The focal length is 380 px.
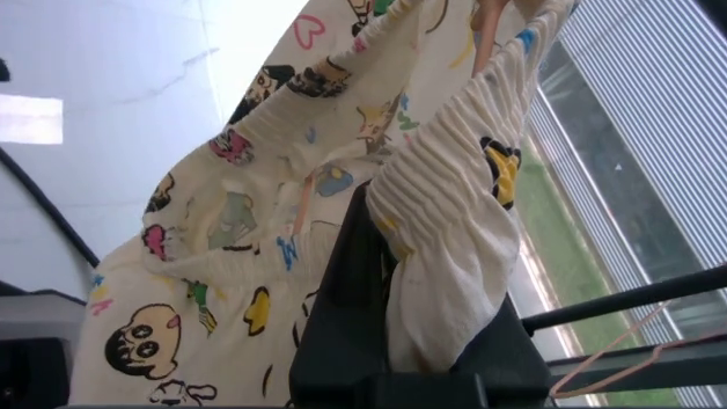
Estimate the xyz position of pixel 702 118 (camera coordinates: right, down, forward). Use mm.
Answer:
(788, -199, 853)

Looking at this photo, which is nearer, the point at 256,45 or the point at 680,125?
the point at 680,125

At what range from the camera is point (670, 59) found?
34.70 inches

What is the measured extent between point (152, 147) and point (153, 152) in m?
0.016

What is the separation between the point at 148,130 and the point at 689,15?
1.458 metres

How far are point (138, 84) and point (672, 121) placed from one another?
150.6 cm

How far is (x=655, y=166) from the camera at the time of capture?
3.028ft

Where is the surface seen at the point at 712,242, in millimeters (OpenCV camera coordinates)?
(816, 90, 858)

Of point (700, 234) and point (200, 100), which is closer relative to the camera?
point (700, 234)

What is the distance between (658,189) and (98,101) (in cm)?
157.3

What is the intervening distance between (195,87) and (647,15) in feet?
4.310

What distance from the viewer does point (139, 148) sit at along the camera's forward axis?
3.631 ft

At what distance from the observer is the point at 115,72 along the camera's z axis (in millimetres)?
1165

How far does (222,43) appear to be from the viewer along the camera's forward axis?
1.357m

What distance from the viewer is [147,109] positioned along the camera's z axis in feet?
3.805

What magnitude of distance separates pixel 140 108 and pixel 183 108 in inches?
4.82

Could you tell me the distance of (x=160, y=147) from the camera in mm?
1130

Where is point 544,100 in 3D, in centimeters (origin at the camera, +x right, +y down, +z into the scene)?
(55.5, -31.9, 113.3)

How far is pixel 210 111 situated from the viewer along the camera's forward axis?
123.0 centimetres

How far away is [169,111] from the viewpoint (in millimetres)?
1182
